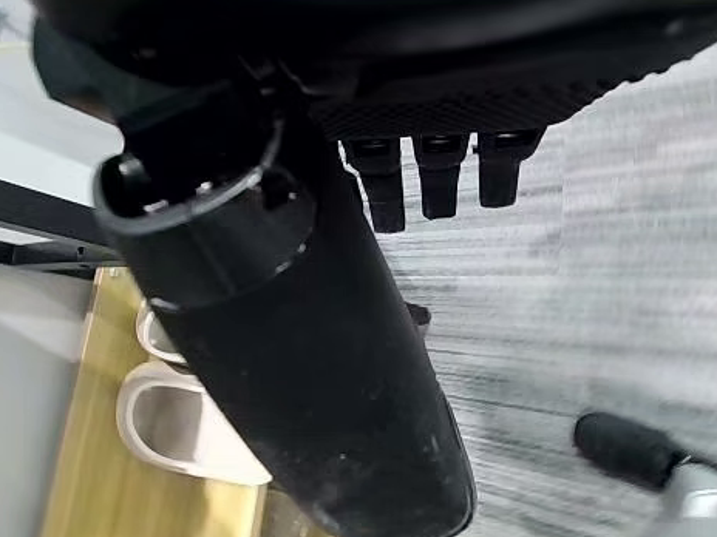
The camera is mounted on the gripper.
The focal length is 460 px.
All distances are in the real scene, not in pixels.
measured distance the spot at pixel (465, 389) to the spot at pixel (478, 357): 5.1 centimetres
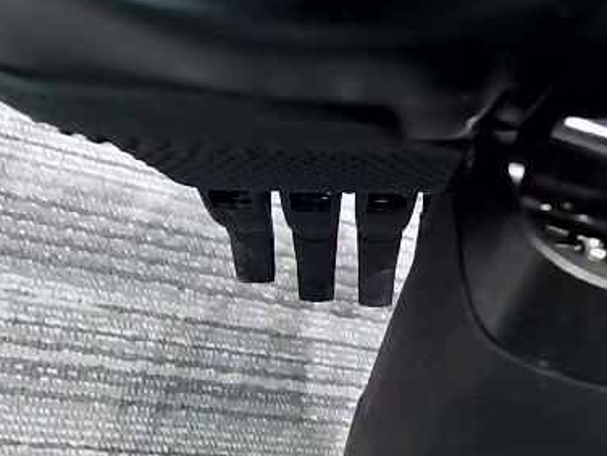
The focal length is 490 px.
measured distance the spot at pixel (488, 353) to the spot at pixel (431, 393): 1.1 centimetres
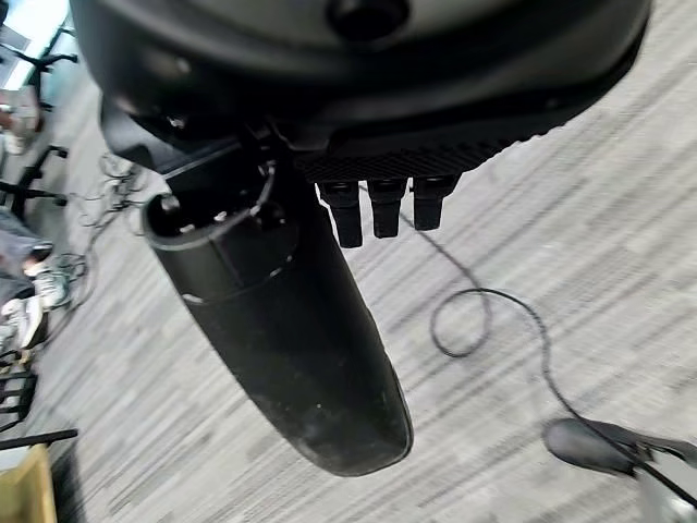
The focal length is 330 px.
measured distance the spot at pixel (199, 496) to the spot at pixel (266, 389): 118.4 centimetres
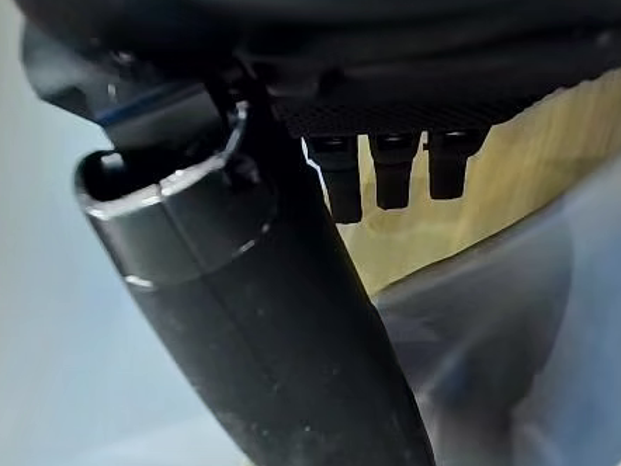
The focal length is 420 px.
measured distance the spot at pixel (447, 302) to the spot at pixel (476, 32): 10.9 centimetres
